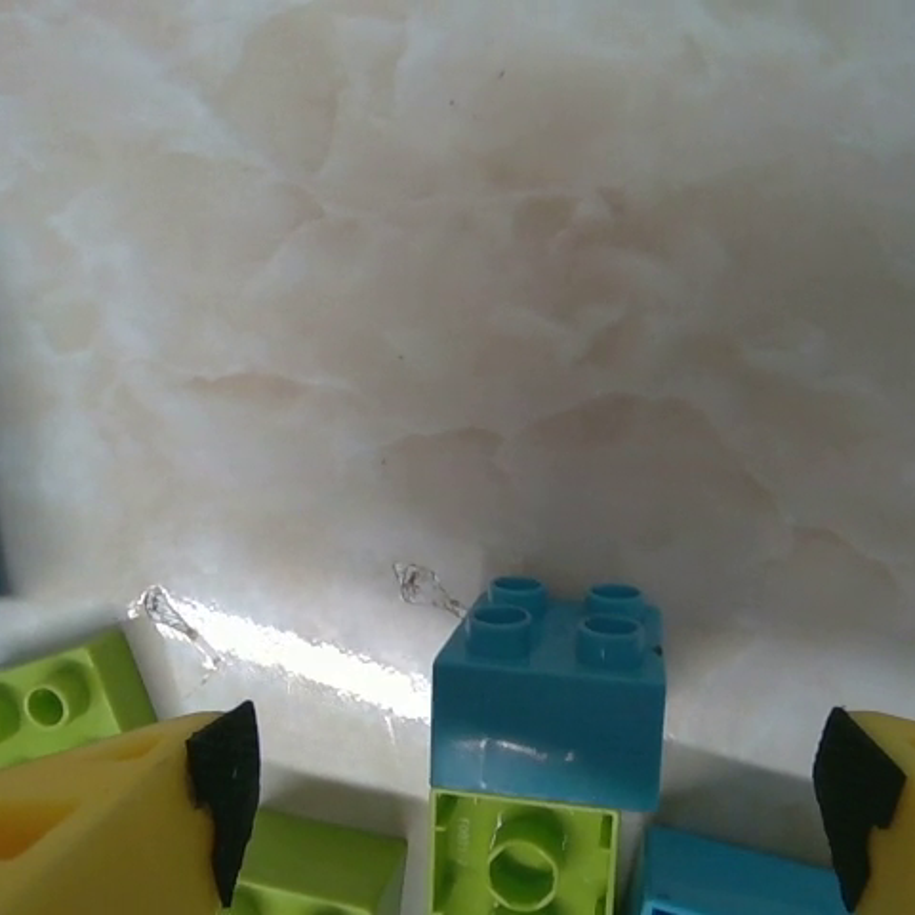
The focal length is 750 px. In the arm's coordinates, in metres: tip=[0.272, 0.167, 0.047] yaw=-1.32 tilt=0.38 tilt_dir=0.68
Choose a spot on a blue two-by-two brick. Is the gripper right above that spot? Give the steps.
Blue two-by-two brick: at (549, 696)
Going straight down, the gripper lands at: (544, 719)
Error right in the image ≈ 0.001 m
Error up in the image ≈ 0.003 m
Image right, in the arm's axes = (cos(yaw), sin(yaw)) = (cos(-1.32), sin(-1.32)) = (0.248, -0.969)
Image up, in the arm's axes = (-sin(yaw), cos(yaw)) = (0.969, 0.248)
Move = error right × image right + error up × image up = 0.001 × (0.248, -0.969) + 0.003 × (0.969, 0.248) = (0.003, 0.000) m
Target = tip + move = (0.272, 0.167) + (0.003, 0.000) = (0.275, 0.167) m
Length of the move = √(0.003² + 0.000²) = 0.003 m
Lined up (within 0.02 m)? 0.003 < 0.02, so yes
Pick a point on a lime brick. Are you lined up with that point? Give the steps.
Lime brick: at (521, 860)
Going straight down, the gripper lands at: (544, 719)
Error right in the image ≈ -0.008 m
Error up in the image ≈ -0.039 m
Image right, in the arm's axes = (cos(yaw), sin(yaw)) = (cos(-1.32), sin(-1.32)) = (0.248, -0.969)
Image up, in the arm's axes = (-sin(yaw), cos(yaw)) = (0.969, 0.248)
Move = error right × image right + error up × image up = -0.008 × (0.248, -0.969) + (-0.039) × (0.969, 0.248) = (-0.040, -0.002) m
Target = tip + move = (0.272, 0.167) + (-0.040, -0.002) = (0.232, 0.165) m
Length of the move = √((-0.040)² + (-0.002)²) = 0.040 m
Lined up (within 0.02 m)? 0.040 ≥ 0.02, so no
